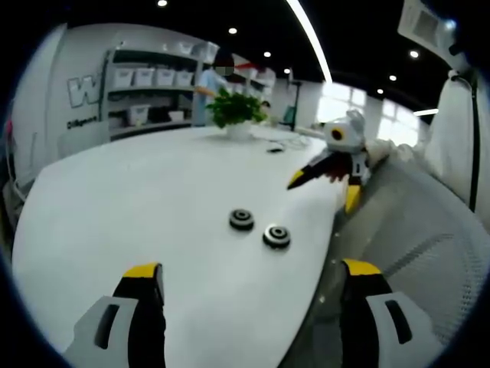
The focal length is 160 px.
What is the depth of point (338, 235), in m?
0.310
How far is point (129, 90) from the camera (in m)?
1.381
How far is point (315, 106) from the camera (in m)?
4.385
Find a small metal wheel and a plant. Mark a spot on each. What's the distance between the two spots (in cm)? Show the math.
Small metal wheel: at (240, 218), depth ≈ 26.3 cm
Plant: at (232, 109), depth ≈ 81.8 cm
Gap across the image ≈ 48.6 cm
Depth gap = 81.8 − 26.3 = 55.5 cm
Straight-line distance = √(gap across the image² + depth gap²) = √(48.6² + 55.5²) = 73.8 cm
